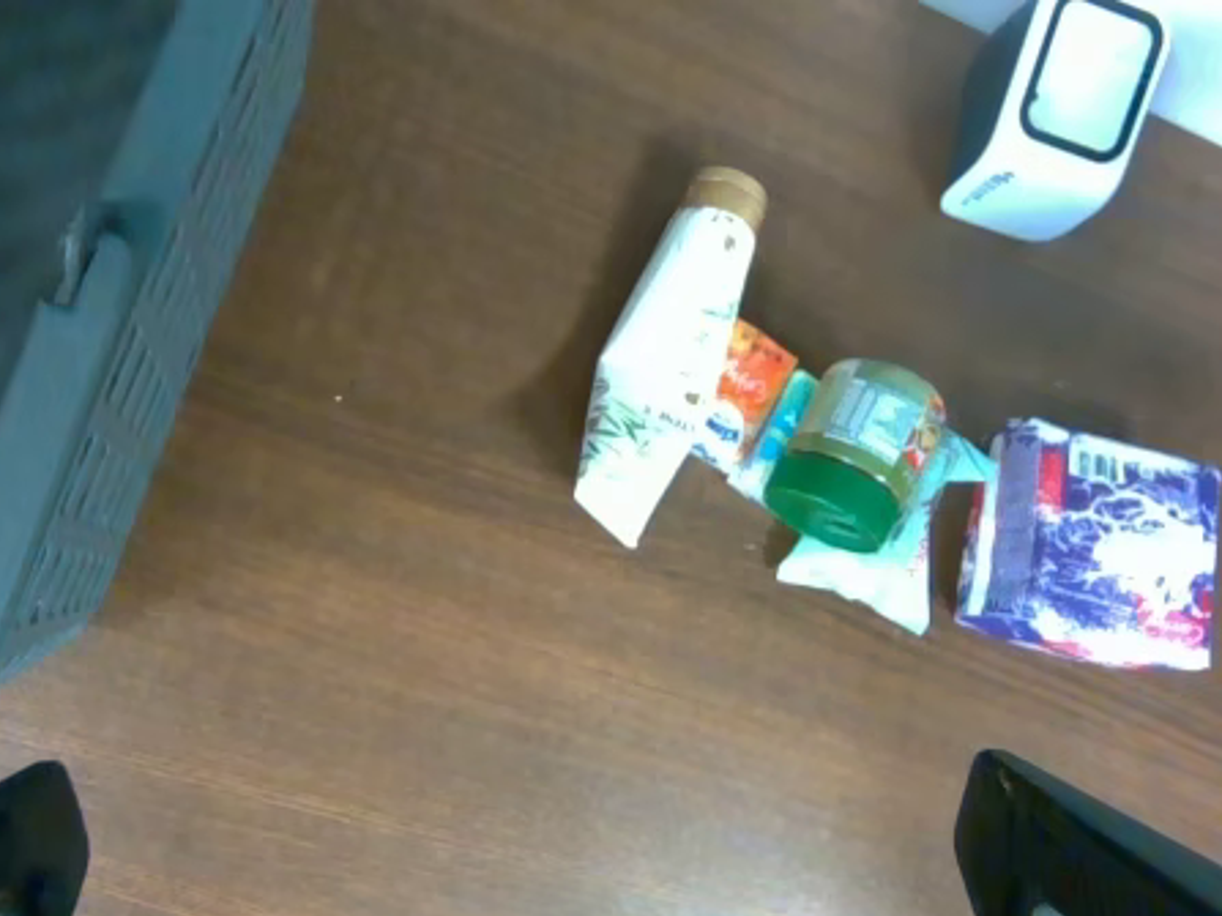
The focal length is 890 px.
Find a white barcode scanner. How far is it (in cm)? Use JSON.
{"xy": [1067, 64], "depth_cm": 50.6}
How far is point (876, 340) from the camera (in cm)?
54.5
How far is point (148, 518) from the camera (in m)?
0.44
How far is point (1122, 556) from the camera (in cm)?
48.8
